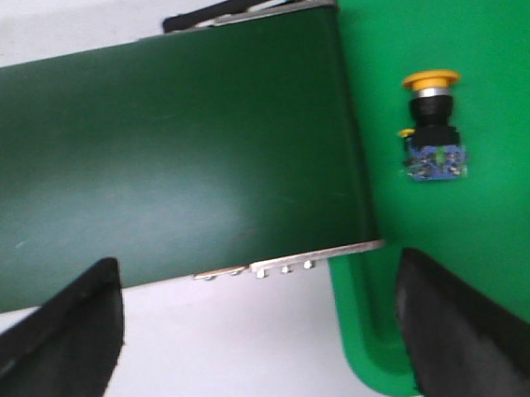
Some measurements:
The approach-axis offset between the TCP and the green tray @ x=474, y=13 is 28.2 centimetres.
To line up on the green tray @ x=474, y=13, the camera view shows the gripper should go up.
